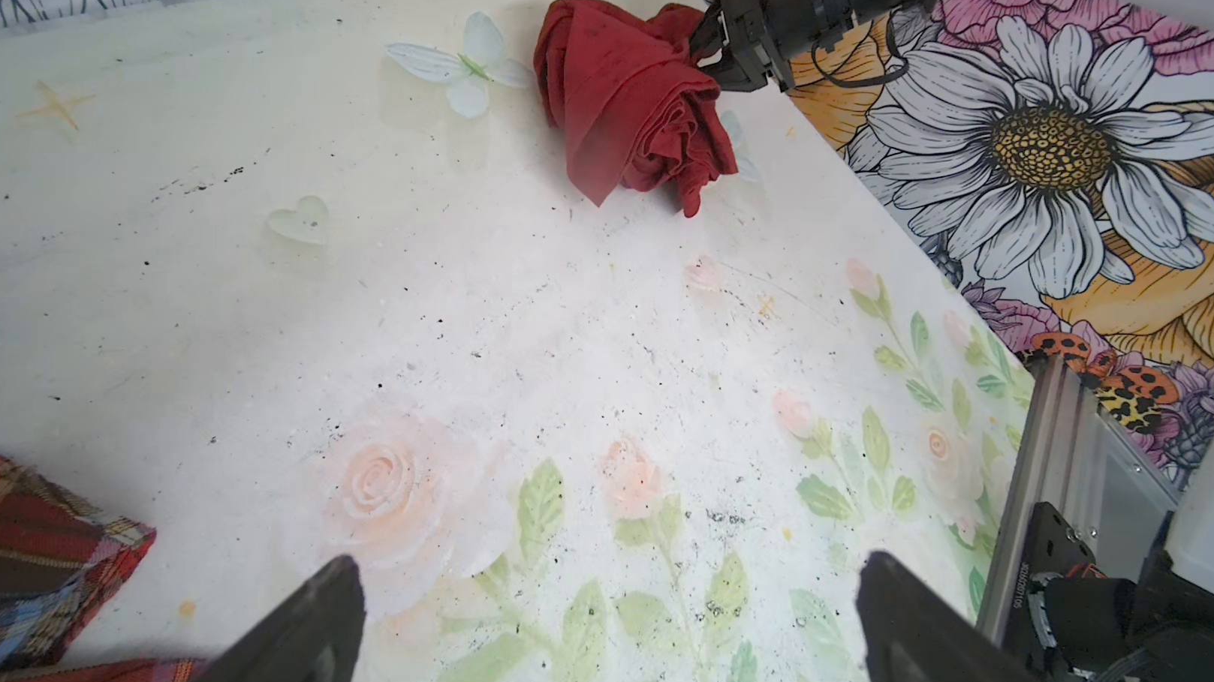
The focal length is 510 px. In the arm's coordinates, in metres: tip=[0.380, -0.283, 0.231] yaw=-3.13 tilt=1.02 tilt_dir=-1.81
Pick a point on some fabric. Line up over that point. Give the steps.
Fabric: at (629, 107)
Going straight down, the gripper lands at: (457, 596)
Offset right in the picture ≈ 0.072 m
Offset up in the picture ≈ 0.292 m
Picture right, in the arm's axes = (cos(yaw), sin(yaw)) = (cos(-3.13), sin(-3.13)) = (-1.000, -0.012)
Picture up, in the arm's axes = (-sin(yaw), cos(yaw)) = (0.012, -1.000)
Move = offset right × picture right + offset up × picture up = 0.072 × (-1.000, -0.012) + 0.292 × (0.012, -1.000) = (-0.068, -0.293) m
Goal = tip + move = (0.380, -0.283) + (-0.068, -0.293) = (0.312, -0.576) m
Distance to move = √((-0.068)² + (-0.293)²) = 0.301 m
Already lined up (within 0.02 m)? 0.301 ≥ 0.02, so no
